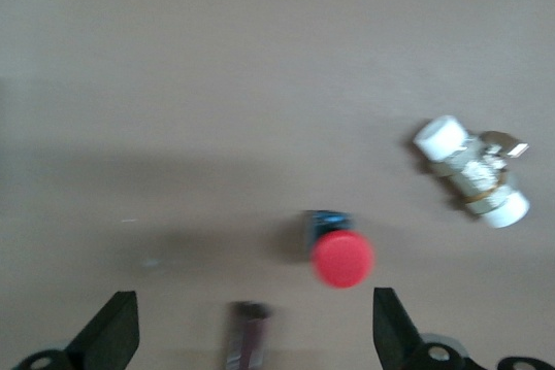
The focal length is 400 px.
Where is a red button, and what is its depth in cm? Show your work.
Pixel: (343, 254)
Edges: (316, 271), (369, 244)
Size in pixels = sqrt((369 - 316)^2 + (271 - 244)^2) = 59 px
Actual size: about 3.9 cm
Distance from the camera = focal length * actual size / size in pixels = 400 * 3.9 / 59 = 26.4 cm
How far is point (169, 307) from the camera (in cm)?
32.8
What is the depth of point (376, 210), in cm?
33.6
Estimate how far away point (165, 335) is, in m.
0.329
